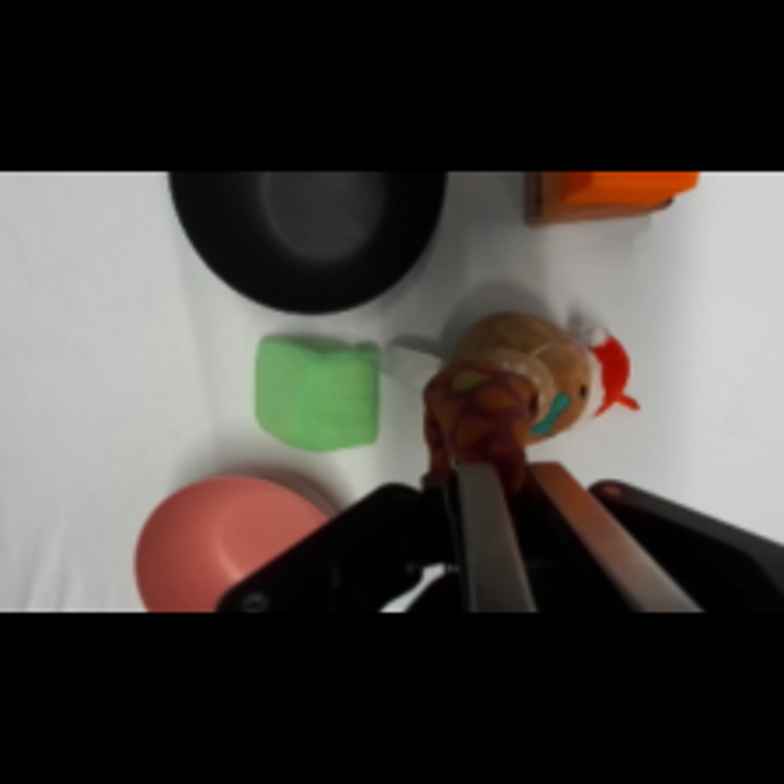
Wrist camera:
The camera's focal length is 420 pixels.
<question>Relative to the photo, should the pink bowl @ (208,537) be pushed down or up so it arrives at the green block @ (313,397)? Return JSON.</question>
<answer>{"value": "up"}</answer>
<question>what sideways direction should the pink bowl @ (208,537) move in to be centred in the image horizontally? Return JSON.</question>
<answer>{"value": "right"}</answer>
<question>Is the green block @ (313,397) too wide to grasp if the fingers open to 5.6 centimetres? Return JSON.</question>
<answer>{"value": true}</answer>
